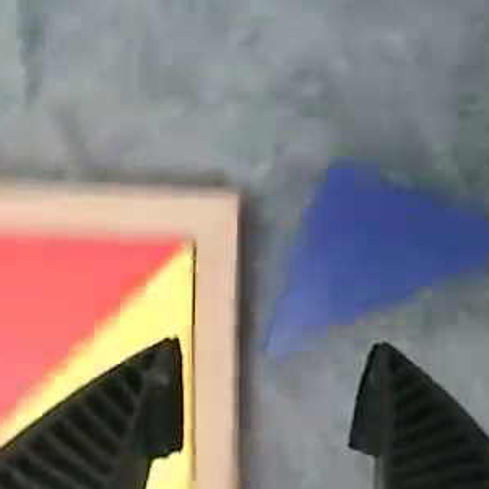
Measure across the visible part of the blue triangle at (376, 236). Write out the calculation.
True size ≈ 3.4 cm
Endpoints: (345, 161), (403, 300)
Size in the image = sqrt((403 - 345)^2 + (300 - 161)^2) = 151 px
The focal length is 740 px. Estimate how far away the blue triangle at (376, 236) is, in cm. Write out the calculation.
Distance from the camera = focal length * true size / size in the image = 740 * 3.4 / 151 = 16.7 cm
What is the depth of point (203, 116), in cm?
17.6
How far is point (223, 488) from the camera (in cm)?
17.4
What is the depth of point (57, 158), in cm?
18.2
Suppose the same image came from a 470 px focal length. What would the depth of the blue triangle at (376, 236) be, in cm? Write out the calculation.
Distance from the camera = focal length * true size / size in the image = 470 * 3.4 / 151 = 10.6 cm
